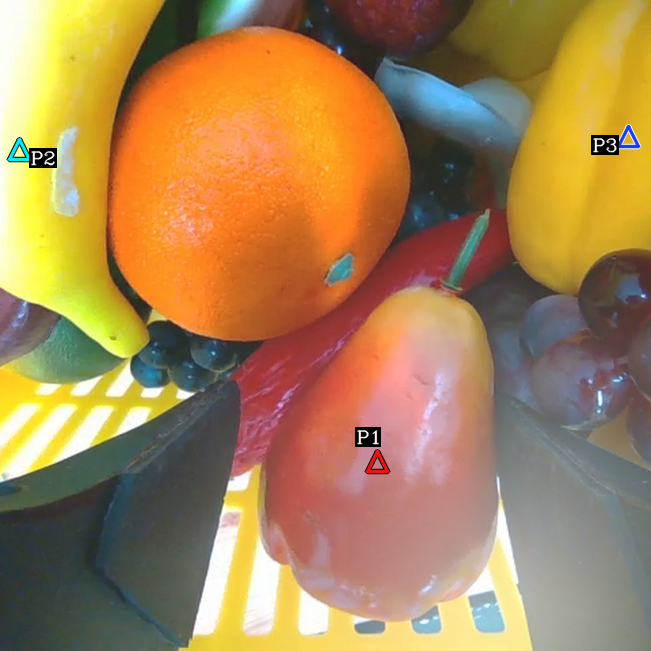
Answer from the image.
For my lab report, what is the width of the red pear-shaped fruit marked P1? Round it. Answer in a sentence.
From the image, the width of the red pear-shaped fruit marked P1 is estimated at 2 inches.
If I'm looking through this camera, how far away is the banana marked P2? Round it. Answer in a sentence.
The banana marked P2 has a depth from the camera of 3 inches.
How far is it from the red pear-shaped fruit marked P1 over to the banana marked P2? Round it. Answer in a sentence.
The red pear-shaped fruit marked P1 and the banana marked P2 are 3 inches apart.
